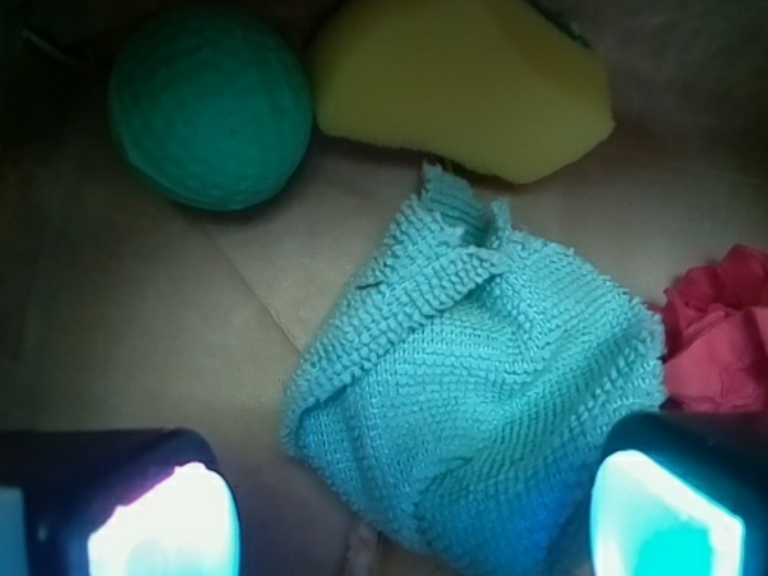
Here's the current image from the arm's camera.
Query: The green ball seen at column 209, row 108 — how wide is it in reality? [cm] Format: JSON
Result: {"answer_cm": 4.0}
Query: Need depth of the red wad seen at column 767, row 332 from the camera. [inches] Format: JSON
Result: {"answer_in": 3.4}
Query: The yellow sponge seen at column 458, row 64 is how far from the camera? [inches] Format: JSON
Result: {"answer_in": 4.1}
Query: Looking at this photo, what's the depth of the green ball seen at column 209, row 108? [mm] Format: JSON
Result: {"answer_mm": 94}
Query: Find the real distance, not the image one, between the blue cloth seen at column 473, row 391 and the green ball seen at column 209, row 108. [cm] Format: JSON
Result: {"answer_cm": 7.5}
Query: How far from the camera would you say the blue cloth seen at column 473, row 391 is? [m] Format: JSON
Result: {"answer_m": 0.099}
